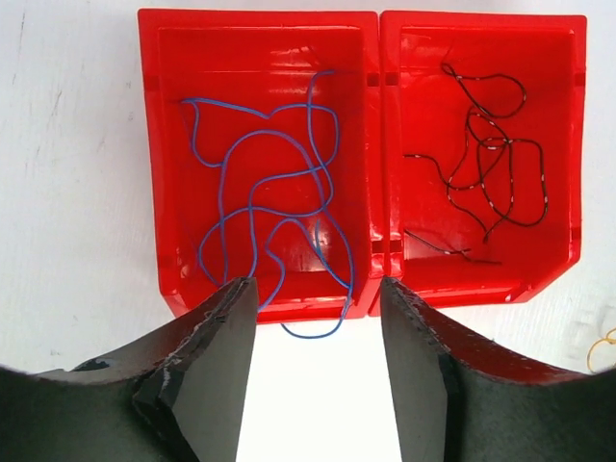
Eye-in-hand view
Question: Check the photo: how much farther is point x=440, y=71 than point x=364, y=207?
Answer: about 56 millimeters

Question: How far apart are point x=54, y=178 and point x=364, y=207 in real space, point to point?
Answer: about 204 millimeters

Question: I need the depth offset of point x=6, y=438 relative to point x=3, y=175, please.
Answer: about -235 millimeters

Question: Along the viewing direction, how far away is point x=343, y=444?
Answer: about 319 millimeters

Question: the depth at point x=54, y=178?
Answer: about 278 millimeters

